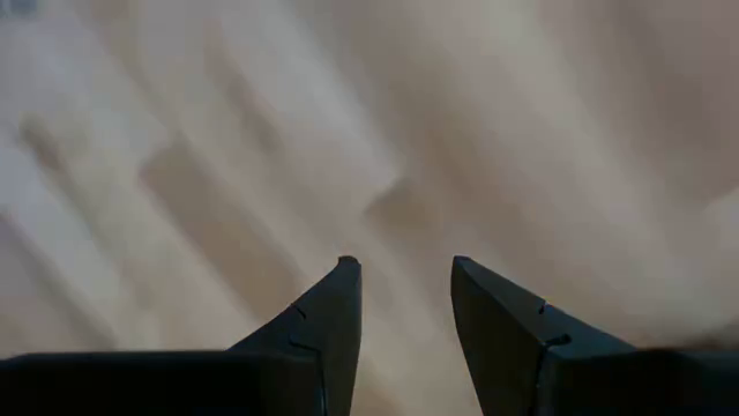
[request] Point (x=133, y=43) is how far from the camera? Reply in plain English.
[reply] 8.6 in.
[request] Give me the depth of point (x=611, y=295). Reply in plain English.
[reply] 8.7 in.
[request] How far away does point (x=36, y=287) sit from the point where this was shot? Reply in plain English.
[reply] I'd say 9.7 in.
